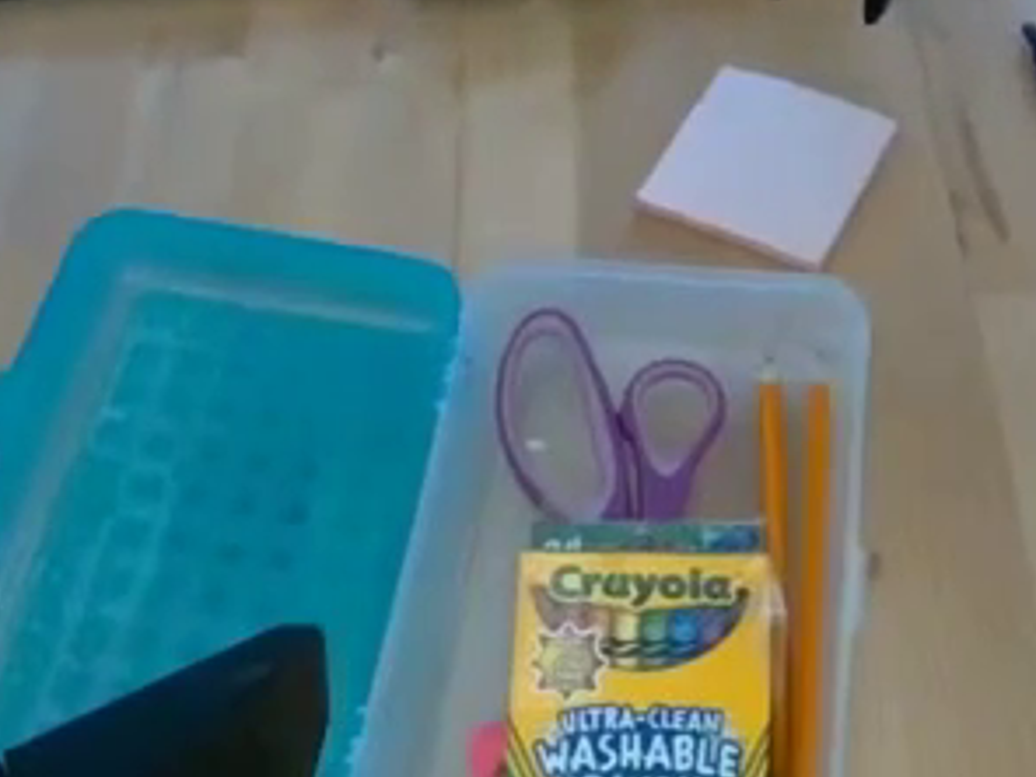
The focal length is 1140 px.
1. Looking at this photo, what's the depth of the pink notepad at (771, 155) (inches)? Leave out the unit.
17.1
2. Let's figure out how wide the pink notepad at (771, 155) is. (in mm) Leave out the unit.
77
